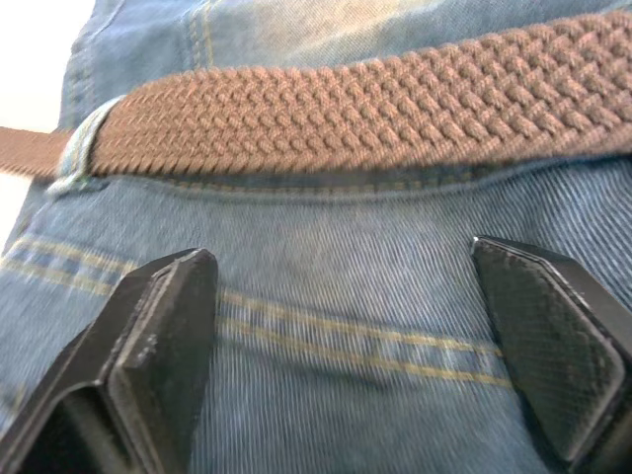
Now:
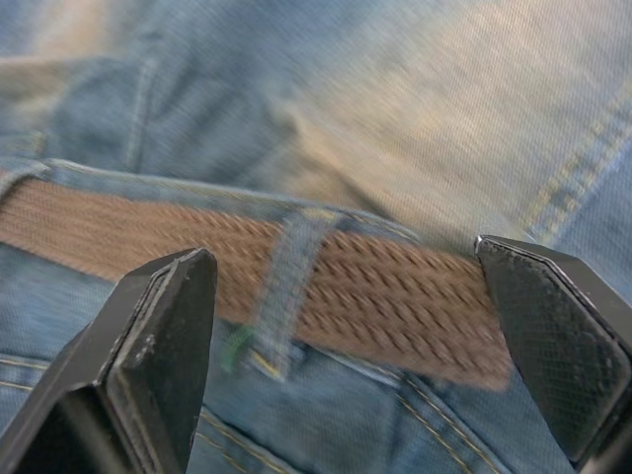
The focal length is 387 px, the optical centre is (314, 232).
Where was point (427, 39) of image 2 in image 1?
out of view
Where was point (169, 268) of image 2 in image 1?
on the gripper
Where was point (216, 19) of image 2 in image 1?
out of view
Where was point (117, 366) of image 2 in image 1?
on the gripper
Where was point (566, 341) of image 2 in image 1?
on the gripper
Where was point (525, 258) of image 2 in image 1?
on the gripper
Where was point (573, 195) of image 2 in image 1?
out of view
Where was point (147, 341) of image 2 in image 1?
on the gripper
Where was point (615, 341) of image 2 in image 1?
on the gripper
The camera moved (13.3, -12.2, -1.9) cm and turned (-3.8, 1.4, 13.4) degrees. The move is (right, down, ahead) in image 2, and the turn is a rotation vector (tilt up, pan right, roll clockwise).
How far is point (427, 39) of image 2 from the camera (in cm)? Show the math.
In image 1: out of view, so can't triangulate
Depth by eye: about 13.9 cm
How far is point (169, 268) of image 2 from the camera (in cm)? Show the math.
In image 1: it moves with the camera, so can't triangulate
Depth by eye: about 7.8 cm
